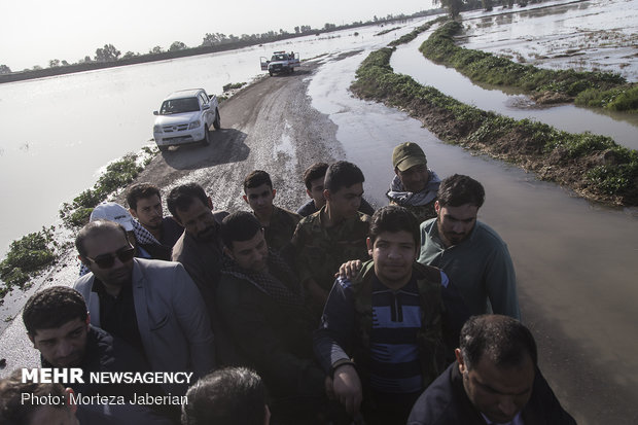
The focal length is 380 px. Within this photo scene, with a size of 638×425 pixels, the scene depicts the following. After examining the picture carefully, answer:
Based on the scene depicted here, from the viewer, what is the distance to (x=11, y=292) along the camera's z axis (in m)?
7.05

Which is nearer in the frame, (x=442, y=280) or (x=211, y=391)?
(x=211, y=391)

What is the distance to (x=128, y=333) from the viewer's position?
8.80ft

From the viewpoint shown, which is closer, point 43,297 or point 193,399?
point 193,399

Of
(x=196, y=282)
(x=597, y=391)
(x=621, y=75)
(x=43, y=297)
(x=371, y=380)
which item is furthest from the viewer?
(x=621, y=75)

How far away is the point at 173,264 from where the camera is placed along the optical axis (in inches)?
112

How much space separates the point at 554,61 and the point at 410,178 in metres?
27.4

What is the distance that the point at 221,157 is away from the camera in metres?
13.6

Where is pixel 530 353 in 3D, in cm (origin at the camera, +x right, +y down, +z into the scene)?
(90, 60, 163)

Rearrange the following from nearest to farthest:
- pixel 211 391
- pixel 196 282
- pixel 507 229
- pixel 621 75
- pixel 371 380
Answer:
pixel 211 391 → pixel 371 380 → pixel 196 282 → pixel 507 229 → pixel 621 75

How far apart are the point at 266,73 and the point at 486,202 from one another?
1551 inches

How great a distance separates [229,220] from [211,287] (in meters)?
0.81

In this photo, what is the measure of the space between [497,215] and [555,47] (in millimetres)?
31228

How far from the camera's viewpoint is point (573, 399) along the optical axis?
3.81 meters

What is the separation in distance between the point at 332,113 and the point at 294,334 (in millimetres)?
17029

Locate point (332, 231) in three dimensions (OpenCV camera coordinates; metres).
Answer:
(0.13, 0.17, 3.58)

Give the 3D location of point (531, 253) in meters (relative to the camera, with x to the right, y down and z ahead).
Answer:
(3.52, 0.68, 6.36)

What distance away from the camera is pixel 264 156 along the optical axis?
514 inches

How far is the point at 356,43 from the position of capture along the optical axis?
237 ft

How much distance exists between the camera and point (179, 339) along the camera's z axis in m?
2.82

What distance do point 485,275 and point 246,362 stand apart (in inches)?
74.2

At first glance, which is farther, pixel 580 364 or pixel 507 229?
pixel 507 229

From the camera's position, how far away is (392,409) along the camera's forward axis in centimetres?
258
